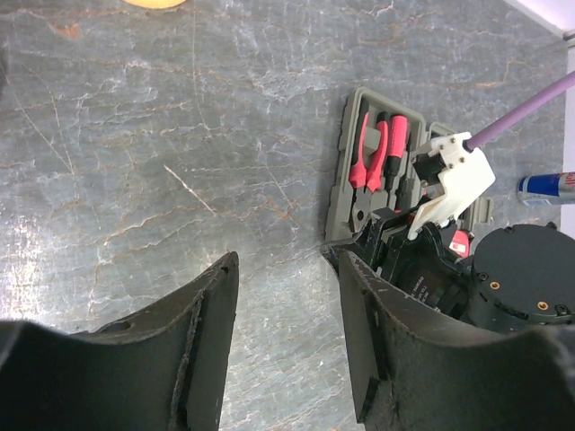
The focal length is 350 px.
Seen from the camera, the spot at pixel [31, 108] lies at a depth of 28.2 cm.
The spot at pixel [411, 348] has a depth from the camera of 6.0 cm.
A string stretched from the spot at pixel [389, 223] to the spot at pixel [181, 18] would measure 27.8 cm.
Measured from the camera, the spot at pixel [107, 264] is 30.9 cm away.
